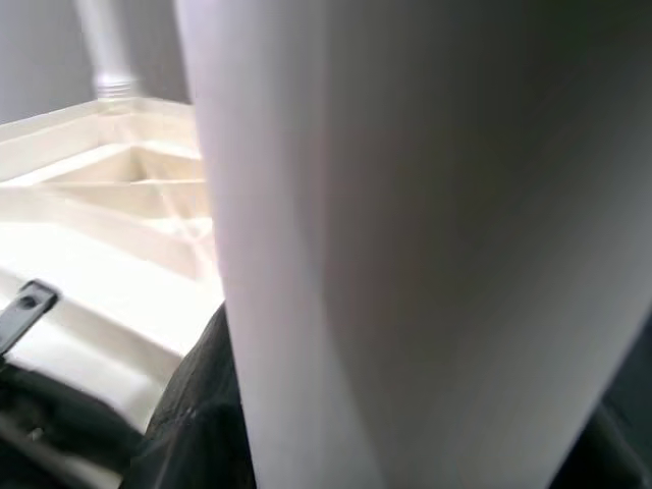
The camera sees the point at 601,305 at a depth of 2.0 inches.
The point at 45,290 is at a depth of 5.8 inches.
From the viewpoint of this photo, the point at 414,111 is 1.6 inches away.
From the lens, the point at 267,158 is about 1.9 inches away.
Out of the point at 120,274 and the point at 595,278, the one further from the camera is the point at 120,274.
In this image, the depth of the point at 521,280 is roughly 1.9 inches.
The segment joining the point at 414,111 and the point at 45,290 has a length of 6.1 inches.
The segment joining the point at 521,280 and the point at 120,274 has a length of 11.4 inches.
